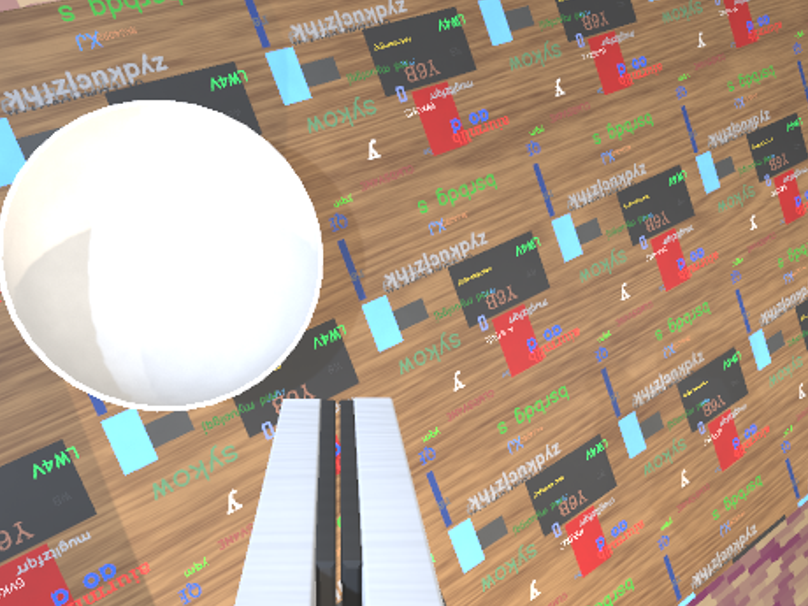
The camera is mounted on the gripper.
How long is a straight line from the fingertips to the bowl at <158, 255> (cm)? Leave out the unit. 34.3
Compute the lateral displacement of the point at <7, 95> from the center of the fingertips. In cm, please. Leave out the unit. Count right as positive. -21.9
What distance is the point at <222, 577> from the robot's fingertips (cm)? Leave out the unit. 38.6
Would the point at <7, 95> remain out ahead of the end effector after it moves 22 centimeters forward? Yes
